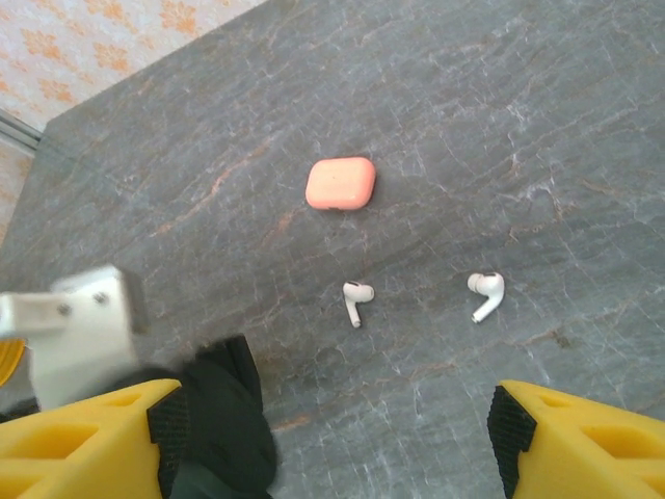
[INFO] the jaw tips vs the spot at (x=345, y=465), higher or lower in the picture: Higher.
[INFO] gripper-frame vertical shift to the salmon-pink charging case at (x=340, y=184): Down 2.7 centimetres.
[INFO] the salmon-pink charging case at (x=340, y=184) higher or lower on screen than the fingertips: Higher.
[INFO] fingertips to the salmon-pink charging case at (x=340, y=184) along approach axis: 24.9 centimetres.
